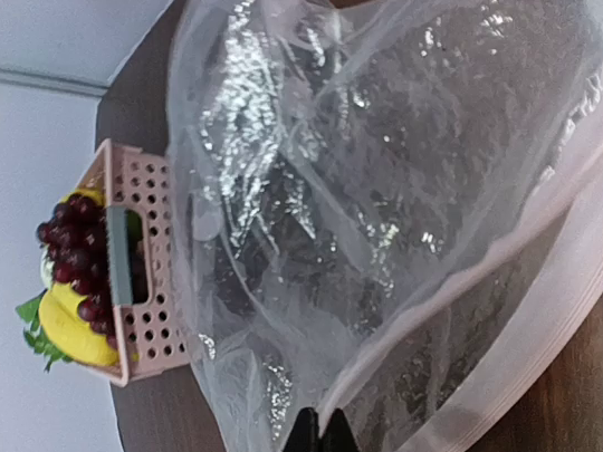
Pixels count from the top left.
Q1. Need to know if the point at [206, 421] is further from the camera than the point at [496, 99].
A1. Yes.

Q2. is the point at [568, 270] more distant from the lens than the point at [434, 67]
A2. No.

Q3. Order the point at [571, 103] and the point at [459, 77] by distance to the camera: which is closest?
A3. The point at [571, 103], it seems.

